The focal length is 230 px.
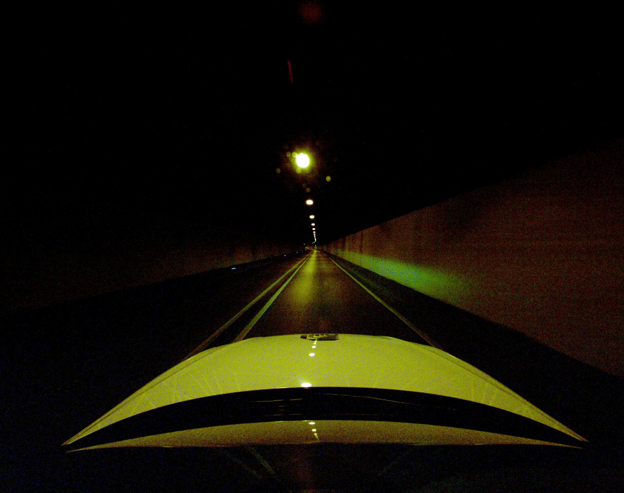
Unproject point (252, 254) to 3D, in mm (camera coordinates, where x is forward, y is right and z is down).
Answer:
(22937, -6271, 931)

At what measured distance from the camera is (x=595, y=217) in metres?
2.72

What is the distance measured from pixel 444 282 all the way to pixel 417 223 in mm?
2321

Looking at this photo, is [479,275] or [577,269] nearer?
[577,269]

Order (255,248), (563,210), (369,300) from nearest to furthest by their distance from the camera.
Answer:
(563,210) < (369,300) < (255,248)

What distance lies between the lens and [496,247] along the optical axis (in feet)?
13.8

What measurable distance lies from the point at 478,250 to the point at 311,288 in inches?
224

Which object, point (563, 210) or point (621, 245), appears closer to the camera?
point (621, 245)

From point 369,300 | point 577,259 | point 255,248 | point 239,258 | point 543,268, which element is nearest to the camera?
point 577,259

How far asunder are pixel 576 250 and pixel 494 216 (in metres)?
1.48

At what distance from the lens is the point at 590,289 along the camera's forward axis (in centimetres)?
275

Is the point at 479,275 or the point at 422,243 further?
the point at 422,243

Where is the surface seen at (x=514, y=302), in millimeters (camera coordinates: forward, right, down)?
(3778, 3212, 925)

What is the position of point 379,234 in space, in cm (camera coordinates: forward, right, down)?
(1215, 328, -54)

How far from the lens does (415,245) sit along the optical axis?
758 centimetres

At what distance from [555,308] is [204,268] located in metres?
13.8

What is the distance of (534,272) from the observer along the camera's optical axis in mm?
3465

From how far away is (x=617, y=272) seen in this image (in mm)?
2504

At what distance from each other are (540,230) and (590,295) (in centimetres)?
102

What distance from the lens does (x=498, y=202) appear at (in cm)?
418

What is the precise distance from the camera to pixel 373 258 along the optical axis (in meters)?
13.3

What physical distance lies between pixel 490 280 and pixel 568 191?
1.85 meters

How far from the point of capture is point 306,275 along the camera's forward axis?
1350 centimetres
